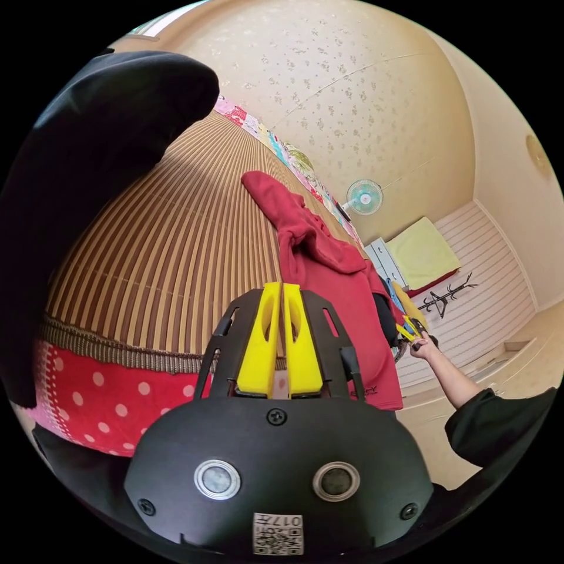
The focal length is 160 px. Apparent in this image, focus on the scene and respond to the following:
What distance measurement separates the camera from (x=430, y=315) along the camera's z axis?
2.216 metres

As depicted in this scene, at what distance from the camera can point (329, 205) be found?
136.8 cm

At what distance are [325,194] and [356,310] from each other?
5.258 feet

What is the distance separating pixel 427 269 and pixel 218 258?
323.5 cm

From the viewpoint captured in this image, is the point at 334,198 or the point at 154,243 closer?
the point at 154,243

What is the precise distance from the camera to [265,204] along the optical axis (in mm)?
320

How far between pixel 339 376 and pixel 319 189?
1758mm

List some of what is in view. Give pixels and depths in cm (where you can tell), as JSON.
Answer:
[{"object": "red long sleeve", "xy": [331, 277], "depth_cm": 43.3}, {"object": "fan", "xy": [364, 197], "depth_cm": 169.6}, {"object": "black garment", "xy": [94, 153]}, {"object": "striped mat", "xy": [175, 235], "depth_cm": 15.5}]

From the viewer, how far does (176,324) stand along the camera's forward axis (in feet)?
0.395

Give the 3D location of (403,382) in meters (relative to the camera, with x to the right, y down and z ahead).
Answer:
(2.281, 1.789, 2.381)

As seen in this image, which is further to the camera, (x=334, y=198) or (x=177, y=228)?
(x=334, y=198)

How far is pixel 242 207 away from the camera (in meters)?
0.281

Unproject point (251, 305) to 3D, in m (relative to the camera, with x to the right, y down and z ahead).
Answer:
(-0.020, 0.010, 0.100)

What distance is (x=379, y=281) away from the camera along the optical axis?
78.8 centimetres

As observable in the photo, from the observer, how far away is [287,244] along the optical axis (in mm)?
288

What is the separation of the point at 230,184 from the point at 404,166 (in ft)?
8.711

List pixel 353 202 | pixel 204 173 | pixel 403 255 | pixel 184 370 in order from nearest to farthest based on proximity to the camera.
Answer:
pixel 184 370, pixel 204 173, pixel 353 202, pixel 403 255

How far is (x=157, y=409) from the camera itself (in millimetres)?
82
